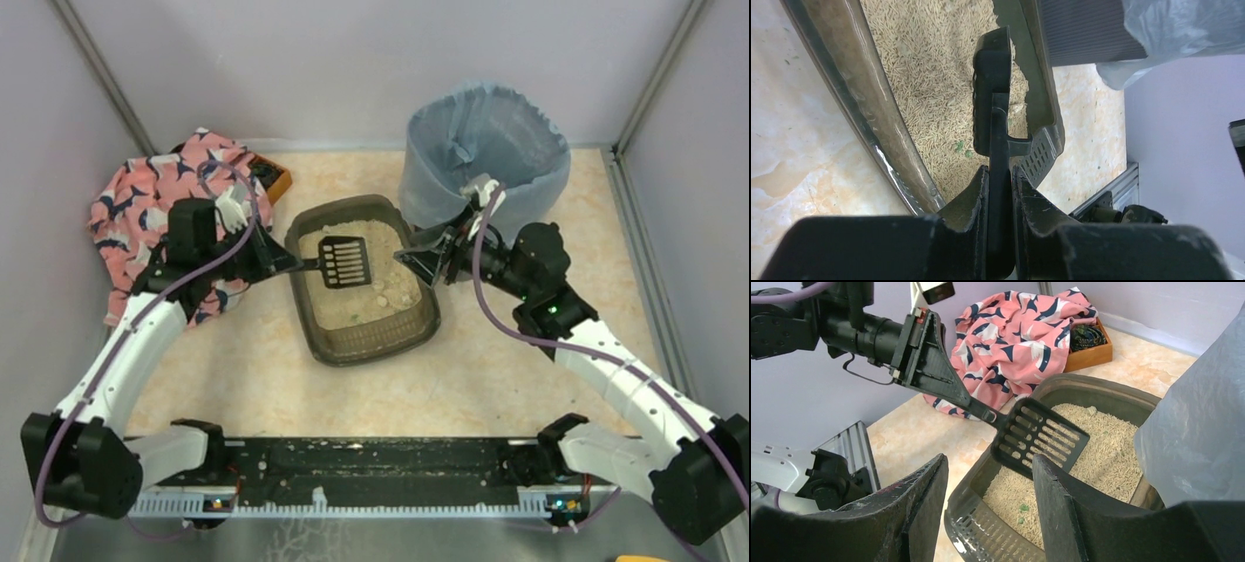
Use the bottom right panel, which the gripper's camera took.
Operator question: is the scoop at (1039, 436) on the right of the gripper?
yep
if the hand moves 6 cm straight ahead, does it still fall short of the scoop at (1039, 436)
yep
